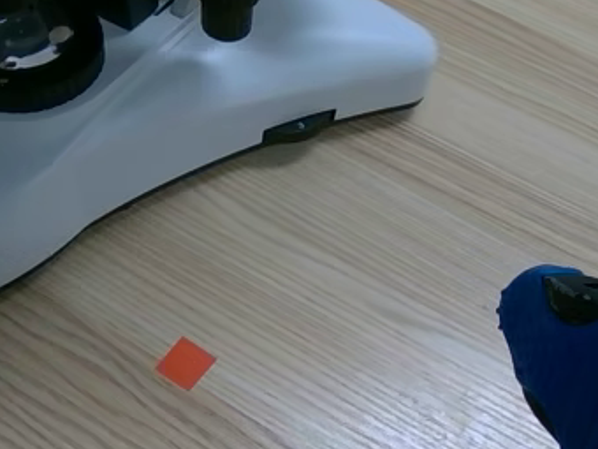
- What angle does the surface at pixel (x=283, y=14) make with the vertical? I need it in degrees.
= 76
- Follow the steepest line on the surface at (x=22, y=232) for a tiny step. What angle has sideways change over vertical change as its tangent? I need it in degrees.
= 8
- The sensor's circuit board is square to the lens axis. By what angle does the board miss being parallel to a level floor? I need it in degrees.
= 36
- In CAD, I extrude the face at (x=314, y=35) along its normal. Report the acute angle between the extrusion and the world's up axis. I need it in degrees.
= 14
